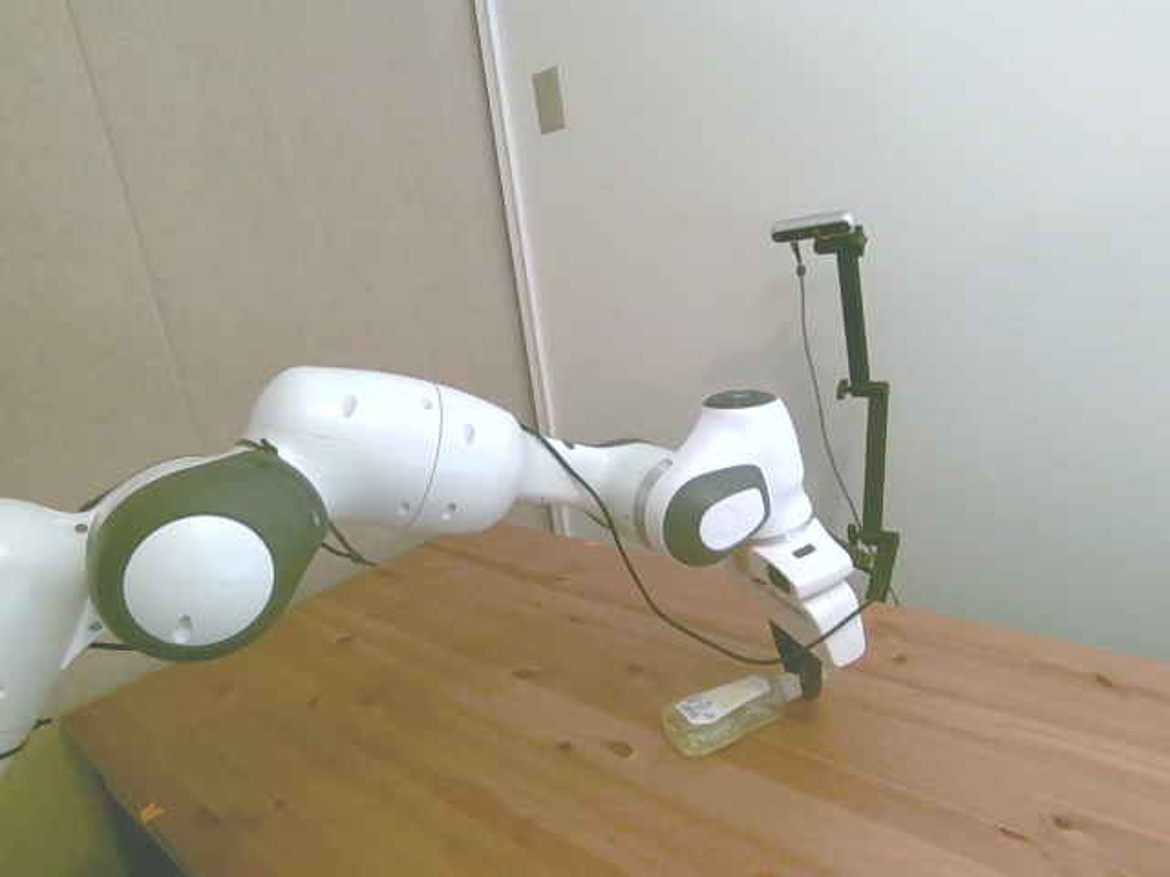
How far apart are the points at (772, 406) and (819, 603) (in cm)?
18.0
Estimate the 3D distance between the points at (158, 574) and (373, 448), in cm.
14.1
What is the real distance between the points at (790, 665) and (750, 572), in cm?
15.0
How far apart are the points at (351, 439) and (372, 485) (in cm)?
3.3
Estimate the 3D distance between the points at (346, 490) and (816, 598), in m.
0.42
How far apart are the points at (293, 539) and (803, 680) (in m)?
0.56
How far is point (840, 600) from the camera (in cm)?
63.8
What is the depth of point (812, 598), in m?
0.64
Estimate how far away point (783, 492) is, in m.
0.65
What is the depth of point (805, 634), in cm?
68.1
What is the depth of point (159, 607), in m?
0.35
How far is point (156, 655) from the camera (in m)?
0.36
